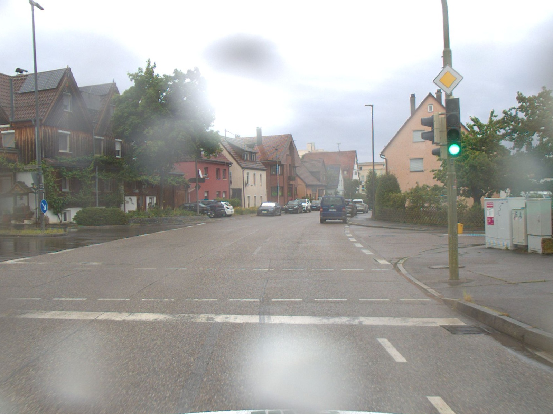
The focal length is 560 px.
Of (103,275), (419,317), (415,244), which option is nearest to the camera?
(419,317)

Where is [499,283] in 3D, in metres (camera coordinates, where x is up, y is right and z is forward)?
(-1.33, 4.05, 10.22)

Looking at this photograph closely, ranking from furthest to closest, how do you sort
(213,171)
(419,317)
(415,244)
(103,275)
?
(213,171)
(415,244)
(103,275)
(419,317)

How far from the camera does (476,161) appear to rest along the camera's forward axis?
33054 mm

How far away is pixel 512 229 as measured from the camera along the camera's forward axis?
55.7ft

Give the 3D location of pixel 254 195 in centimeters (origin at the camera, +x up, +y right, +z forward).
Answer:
(135, -277, 7073)

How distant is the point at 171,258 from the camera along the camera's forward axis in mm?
15352

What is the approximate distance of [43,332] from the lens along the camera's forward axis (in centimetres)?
659

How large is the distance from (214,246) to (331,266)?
21.9 ft

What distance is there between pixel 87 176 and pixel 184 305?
3190 centimetres

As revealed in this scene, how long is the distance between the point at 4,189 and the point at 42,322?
1289 inches

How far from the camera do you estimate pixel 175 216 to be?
38.0 meters

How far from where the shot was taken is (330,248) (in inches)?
759

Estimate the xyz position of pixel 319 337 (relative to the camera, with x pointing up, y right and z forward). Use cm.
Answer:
(-146, 50, 652)

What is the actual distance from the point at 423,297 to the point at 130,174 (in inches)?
1249

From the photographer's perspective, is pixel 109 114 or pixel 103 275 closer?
pixel 103 275

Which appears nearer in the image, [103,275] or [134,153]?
[103,275]

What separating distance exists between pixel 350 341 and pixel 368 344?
0.20 m

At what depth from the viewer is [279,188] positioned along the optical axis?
72362mm

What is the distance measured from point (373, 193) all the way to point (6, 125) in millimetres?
27505

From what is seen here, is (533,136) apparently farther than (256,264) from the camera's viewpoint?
Yes

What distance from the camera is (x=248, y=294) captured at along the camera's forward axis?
9393 mm

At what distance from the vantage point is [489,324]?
724 centimetres
